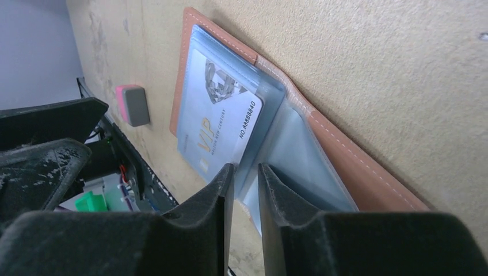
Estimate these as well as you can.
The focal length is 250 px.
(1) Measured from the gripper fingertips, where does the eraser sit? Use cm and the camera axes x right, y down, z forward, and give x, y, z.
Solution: (-12.7, -6.9, 12.2)
